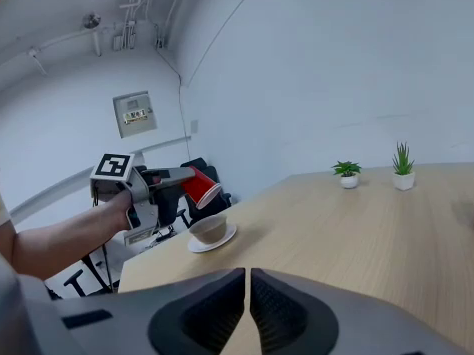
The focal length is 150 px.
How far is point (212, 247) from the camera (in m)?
0.38
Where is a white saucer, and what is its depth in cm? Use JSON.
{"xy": [196, 247], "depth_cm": 39.8}
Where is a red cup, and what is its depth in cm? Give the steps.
Pixel: (201, 188)
Edges: (191, 197), (206, 176)
Apparent size = sqrt((206 - 191)^2 + (197 - 176)^2) = 26 px
True size ≈ 5.4 cm
Distance from the camera = focal length * true size / apparent size = 150 * 5.4 / 26 = 31.2 cm
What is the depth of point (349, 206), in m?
0.36
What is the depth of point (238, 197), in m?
1.71
